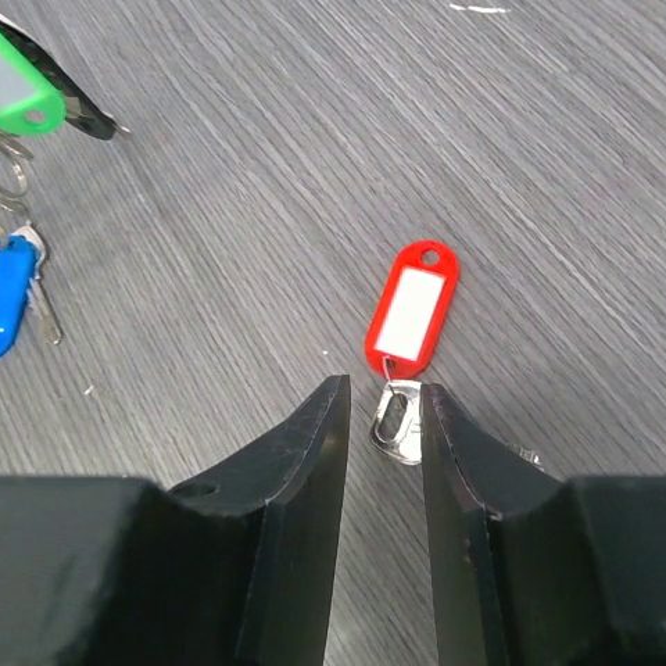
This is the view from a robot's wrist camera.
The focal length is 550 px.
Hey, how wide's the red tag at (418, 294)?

2.2 centimetres.

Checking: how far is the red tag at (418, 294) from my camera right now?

17.6 centimetres.

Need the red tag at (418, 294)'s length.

4.6 centimetres.

